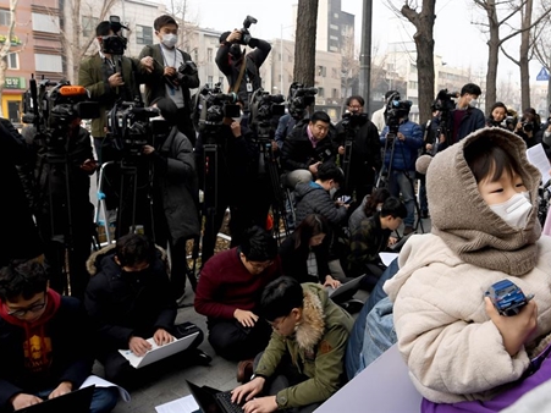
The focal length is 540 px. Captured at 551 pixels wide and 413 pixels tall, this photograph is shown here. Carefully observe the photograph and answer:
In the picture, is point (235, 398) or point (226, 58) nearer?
point (235, 398)

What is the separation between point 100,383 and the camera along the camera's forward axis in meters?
2.87

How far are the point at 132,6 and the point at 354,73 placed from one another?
21.0 m

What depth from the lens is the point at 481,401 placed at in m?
1.02

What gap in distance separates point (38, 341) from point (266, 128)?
9.52ft

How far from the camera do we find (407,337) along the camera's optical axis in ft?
3.50

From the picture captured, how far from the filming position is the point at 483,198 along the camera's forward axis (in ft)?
3.66

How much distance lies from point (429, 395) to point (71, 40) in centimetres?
2666

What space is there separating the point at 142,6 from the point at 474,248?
118 ft

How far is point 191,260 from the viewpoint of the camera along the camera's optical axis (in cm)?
546

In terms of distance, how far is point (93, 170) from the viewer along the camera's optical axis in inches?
156

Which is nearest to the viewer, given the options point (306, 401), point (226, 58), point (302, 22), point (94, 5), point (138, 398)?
point (306, 401)

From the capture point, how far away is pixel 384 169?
676 centimetres

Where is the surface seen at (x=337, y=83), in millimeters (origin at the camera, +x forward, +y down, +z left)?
(51175, -11726, -5976)

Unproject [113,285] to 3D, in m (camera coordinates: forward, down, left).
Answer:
(3.34, 0.48, 0.98)

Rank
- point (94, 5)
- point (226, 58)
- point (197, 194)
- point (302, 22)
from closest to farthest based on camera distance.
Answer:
point (197, 194) → point (226, 58) → point (302, 22) → point (94, 5)

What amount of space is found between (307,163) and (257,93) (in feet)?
3.03

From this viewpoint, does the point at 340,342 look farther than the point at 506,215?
Yes

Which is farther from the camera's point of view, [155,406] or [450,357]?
[155,406]

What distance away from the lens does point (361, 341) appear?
235cm

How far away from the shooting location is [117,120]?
3.79 metres

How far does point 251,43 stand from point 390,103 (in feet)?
5.89

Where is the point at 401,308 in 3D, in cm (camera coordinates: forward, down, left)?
(111, 21, -26)
